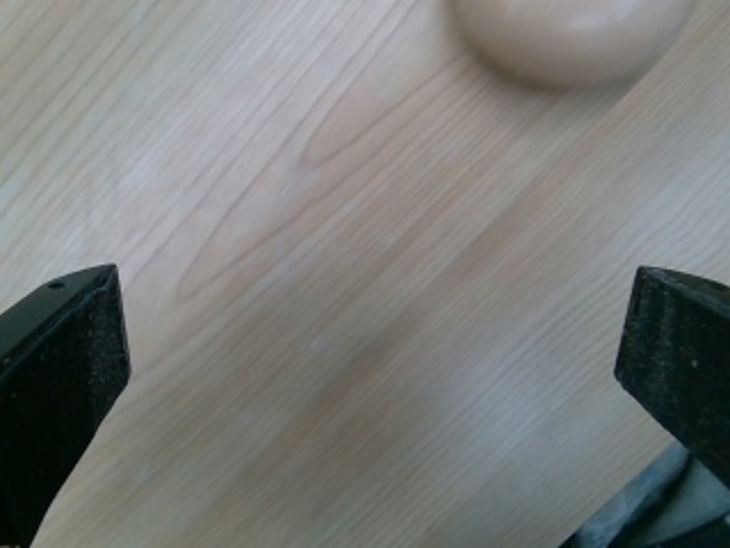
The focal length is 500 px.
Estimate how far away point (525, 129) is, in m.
0.132
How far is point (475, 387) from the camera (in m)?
0.141
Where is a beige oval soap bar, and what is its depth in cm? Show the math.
Position in the image: (566, 42)
Edge pixels: (471, 43), (671, 43)
Apparent span = 671 - 471 = 200 px
Actual span ≈ 4.4 cm
Depth = focal length * actual span / apparent span = 500 * 4.4 / 200 = 11.0 cm
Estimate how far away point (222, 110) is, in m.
0.134
